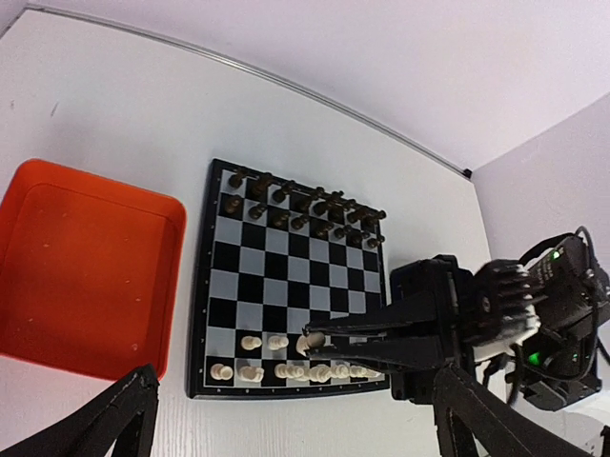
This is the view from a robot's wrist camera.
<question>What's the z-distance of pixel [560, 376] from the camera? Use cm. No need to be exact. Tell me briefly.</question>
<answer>From the lens, pixel [560, 376] is about 18 cm away.</answer>
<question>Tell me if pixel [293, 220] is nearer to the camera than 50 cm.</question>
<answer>Yes.</answer>
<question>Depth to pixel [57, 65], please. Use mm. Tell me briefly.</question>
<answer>Pixel [57, 65] sits 332 mm from the camera.</answer>
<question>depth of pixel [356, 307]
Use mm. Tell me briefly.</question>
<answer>The z-distance from the camera to pixel [356, 307] is 430 mm.</answer>
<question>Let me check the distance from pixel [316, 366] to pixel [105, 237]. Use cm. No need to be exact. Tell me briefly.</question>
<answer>The actual distance between pixel [316, 366] and pixel [105, 237] is close to 28 cm.</answer>
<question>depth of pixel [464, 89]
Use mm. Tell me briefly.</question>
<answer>In this image, the depth of pixel [464, 89] is roughly 583 mm.</answer>
